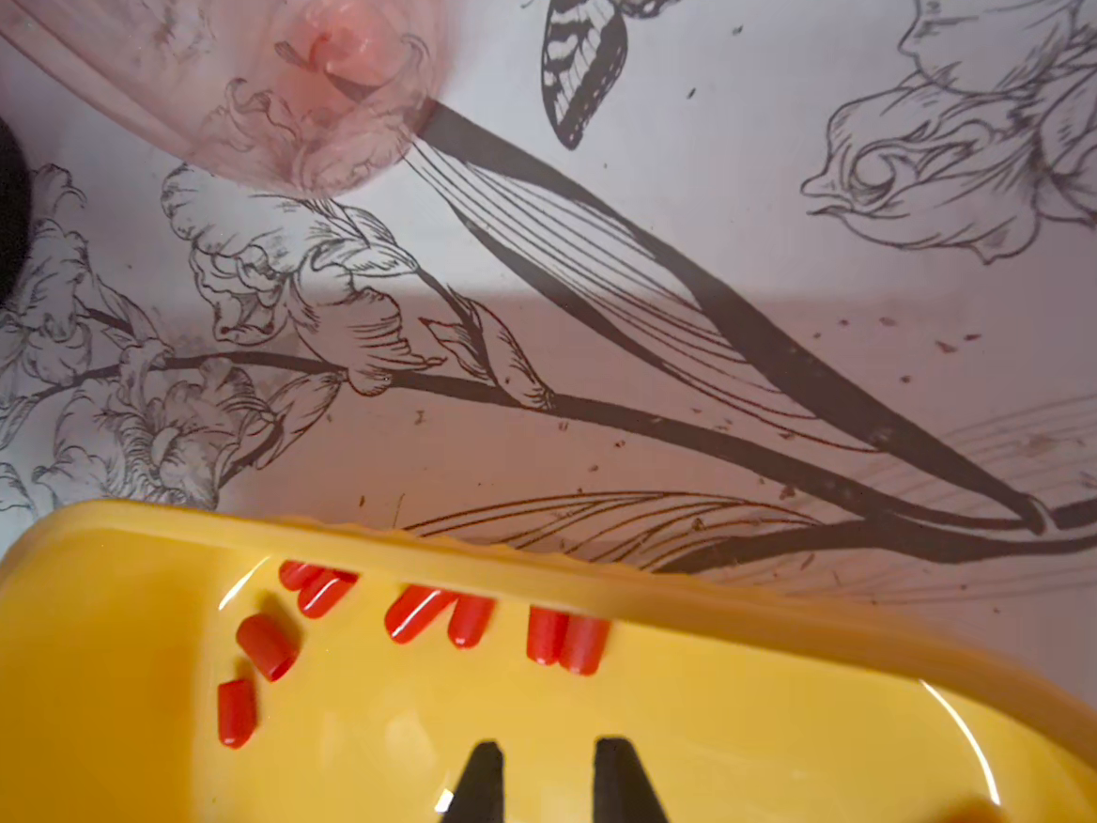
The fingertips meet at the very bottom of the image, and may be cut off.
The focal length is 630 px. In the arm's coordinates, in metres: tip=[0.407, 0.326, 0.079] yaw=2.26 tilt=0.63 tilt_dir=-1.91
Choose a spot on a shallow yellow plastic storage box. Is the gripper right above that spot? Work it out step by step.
Shallow yellow plastic storage box: at (102, 515)
Going straight down, the gripper lands at: (647, 655)
Offset right in the image ≈ -0.106 m
Offset up in the image ≈ 0.034 m
Image right, in the arm's axes = (cos(yaw), sin(yaw)) = (cos(2.26), sin(2.26)) = (-0.636, 0.772)
Image up, in the arm's axes = (-sin(yaw), cos(yaw)) = (-0.772, -0.636)
Move = offset right × image right + offset up × image up = -0.106 × (-0.636, 0.772) + 0.034 × (-0.772, -0.636) = (0.041, -0.103) m
Target = tip + move = (0.407, 0.326) + (0.041, -0.103) = (0.448, 0.223) m
Length of the move = √(0.041² + (-0.103)²) = 0.111 m
Lined up (within 0.02 m)? 0.111 ≥ 0.02, so no
